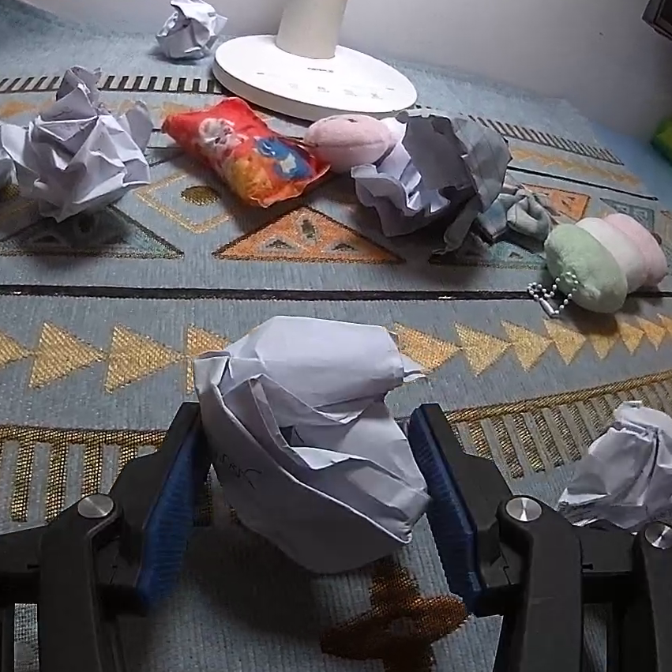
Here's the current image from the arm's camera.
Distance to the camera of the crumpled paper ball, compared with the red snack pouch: closer.
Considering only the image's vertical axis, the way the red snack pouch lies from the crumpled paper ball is up.
